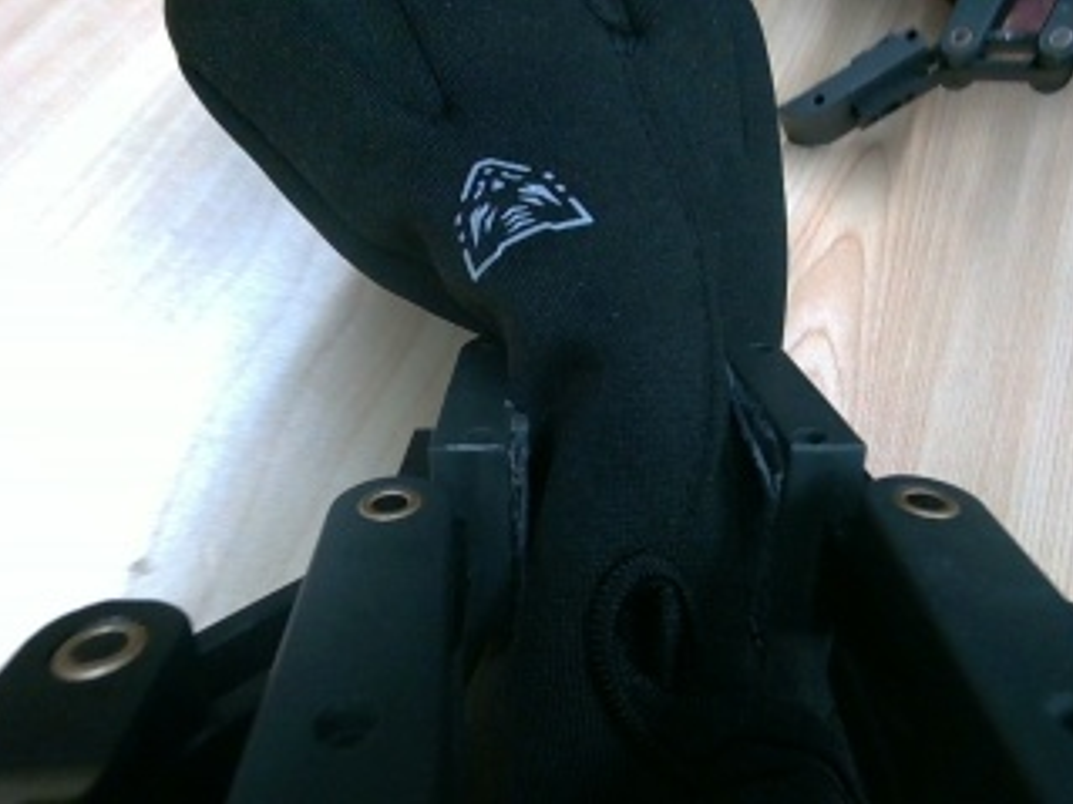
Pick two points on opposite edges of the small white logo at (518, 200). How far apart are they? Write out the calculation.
True size ≈ 1.4 cm
Edge pixels: (460, 229), (559, 180)
Apparent size = √((559 − 460)² + (229 − 180)²) = 110 px
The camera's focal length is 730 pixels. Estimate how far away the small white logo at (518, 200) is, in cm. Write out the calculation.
Distance = focal length × true size / apparent size = 730 × 1.4 / 110 = 9.3 cm
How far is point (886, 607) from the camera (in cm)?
6.9
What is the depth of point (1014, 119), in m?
0.259
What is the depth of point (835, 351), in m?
0.200
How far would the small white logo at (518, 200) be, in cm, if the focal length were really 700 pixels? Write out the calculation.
Distance = focal length × true size / apparent size = 700 × 1.4 / 110 = 8.9 cm
